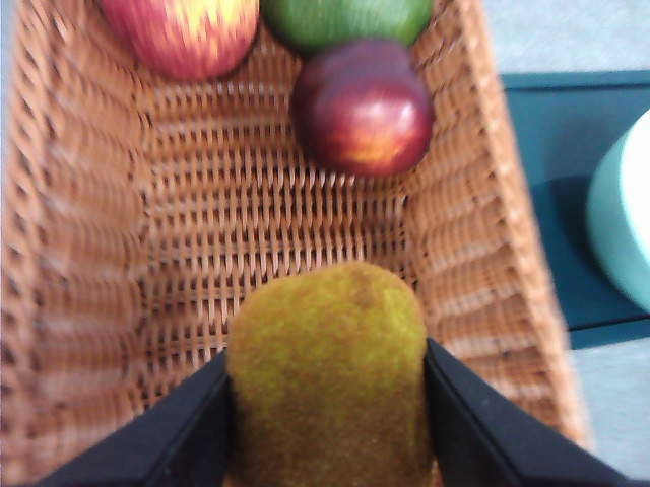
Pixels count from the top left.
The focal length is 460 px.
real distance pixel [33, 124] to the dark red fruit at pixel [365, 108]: 12.7 centimetres
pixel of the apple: [183, 37]
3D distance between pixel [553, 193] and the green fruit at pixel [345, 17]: 15.0 centimetres
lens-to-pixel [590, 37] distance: 30.7 centimetres
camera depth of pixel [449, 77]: 22.0 centimetres
